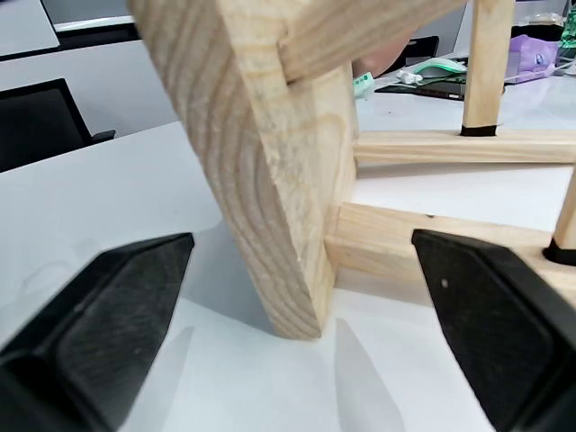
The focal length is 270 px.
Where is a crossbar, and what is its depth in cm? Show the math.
Pixel: (487, 63)
Edge pixels: (468, 66), (506, 69)
Span in the image = sqrt((506 - 468)^2 + (69 - 66)^2) = 38 px
Physical span: about 2.9 cm
Distance = focal length * physical span / span in the image = 270 * 2.9 / 38 = 20.6 cm
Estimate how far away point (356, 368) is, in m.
0.122
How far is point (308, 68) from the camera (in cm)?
8.9
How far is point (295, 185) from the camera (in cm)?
10.1
